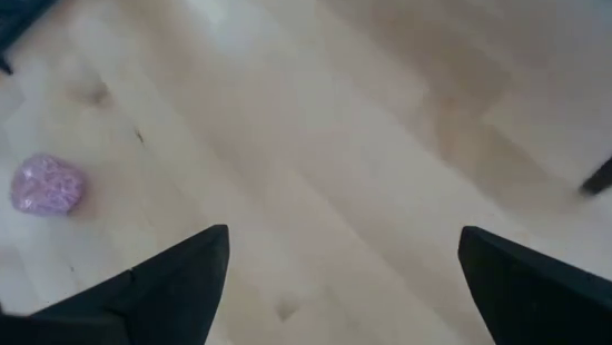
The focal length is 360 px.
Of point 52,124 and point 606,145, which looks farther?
point 52,124

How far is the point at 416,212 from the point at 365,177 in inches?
2.05

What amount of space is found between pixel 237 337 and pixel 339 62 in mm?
269

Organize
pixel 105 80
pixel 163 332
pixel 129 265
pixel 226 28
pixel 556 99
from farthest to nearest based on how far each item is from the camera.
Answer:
pixel 105 80 > pixel 226 28 > pixel 129 265 > pixel 556 99 > pixel 163 332

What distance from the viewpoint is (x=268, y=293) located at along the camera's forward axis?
0.31 metres

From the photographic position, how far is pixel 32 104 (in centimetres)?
47.0

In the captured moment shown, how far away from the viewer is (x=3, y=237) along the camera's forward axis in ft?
1.37

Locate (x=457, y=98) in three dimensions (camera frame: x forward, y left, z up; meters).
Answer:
(0.311, -0.132, 0.064)

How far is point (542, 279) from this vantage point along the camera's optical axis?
7.2 centimetres

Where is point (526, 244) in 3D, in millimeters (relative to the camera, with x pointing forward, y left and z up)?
(263, -165, -54)

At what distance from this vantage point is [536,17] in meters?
0.31

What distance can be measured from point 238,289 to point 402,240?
148mm

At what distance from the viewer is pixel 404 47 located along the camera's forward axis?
1.118ft

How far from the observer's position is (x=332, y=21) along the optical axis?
0.37 meters

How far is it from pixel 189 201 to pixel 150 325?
1.002 ft

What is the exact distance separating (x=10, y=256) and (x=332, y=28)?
0.43 meters

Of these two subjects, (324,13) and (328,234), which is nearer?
(328,234)

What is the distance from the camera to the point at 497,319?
8.7 centimetres

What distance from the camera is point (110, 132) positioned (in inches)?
16.36

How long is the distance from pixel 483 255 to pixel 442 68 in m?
0.27

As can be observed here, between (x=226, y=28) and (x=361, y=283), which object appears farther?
(x=226, y=28)

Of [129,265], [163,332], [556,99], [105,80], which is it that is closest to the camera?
[163,332]

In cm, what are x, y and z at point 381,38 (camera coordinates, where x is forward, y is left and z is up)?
(35.1, -7.3, 13.0)
